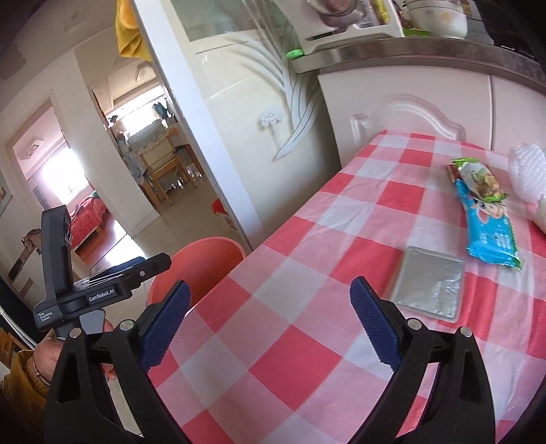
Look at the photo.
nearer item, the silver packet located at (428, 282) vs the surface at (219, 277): the silver packet located at (428, 282)
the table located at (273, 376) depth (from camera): 13.2 centimeters
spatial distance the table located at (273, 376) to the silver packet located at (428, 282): 14.5 centimeters
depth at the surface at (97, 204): 286.7 centimeters
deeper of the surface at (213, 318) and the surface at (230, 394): the surface at (213, 318)
